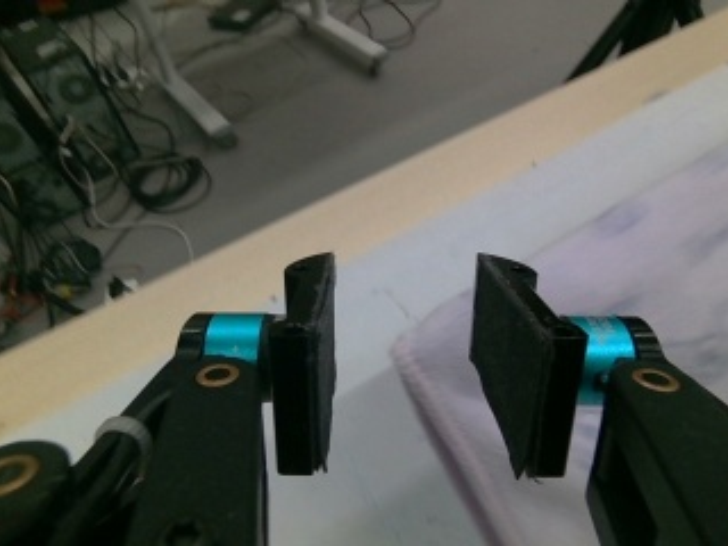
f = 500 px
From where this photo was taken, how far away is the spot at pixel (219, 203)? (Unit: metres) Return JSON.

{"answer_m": 1.34}

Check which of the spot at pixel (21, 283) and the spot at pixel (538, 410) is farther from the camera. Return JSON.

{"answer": "spot at pixel (21, 283)"}

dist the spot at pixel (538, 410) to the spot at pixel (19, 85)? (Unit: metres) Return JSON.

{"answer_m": 1.61}

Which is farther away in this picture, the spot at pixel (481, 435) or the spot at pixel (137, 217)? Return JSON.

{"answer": "spot at pixel (137, 217)"}

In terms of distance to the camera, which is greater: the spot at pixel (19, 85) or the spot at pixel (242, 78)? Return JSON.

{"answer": "spot at pixel (242, 78)"}

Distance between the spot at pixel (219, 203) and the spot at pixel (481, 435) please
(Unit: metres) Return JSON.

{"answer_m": 1.23}

